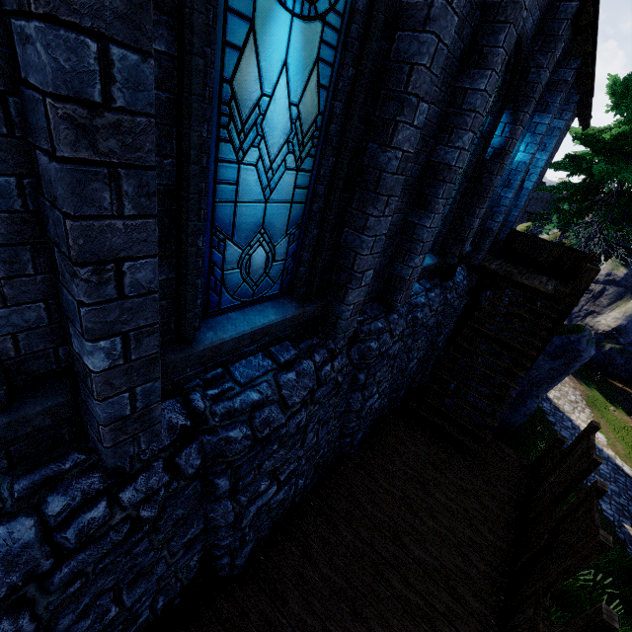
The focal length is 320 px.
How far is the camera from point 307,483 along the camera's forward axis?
5.52m

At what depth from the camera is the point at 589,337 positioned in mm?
13109

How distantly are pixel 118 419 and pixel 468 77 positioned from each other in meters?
5.86

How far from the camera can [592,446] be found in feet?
16.8

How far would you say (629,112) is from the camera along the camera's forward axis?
11.2m

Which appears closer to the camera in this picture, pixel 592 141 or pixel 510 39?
pixel 510 39

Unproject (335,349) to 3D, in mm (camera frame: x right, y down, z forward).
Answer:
(300, 516, 4930)

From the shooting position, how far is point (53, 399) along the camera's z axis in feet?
6.99

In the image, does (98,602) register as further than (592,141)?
No

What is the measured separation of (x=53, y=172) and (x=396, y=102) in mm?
3130

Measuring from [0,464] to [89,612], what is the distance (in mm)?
1585

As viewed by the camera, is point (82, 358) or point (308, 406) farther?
point (308, 406)

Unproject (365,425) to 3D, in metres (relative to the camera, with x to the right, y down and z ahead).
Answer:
(1.07, 2.34, 6.77)

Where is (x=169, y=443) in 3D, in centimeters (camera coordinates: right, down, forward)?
(-138, 120, 297)

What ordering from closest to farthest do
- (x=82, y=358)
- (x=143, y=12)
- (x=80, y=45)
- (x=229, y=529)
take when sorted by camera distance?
1. (x=80, y=45)
2. (x=143, y=12)
3. (x=82, y=358)
4. (x=229, y=529)

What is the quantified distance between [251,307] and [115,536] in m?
2.33

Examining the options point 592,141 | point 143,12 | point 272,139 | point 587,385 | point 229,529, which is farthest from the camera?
point 587,385

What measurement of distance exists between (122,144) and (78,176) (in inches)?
10.0

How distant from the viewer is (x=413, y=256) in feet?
18.4

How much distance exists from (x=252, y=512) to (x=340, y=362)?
2330mm

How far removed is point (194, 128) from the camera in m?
2.03

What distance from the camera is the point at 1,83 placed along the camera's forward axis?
4.68 ft

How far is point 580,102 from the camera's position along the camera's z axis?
10211 millimetres
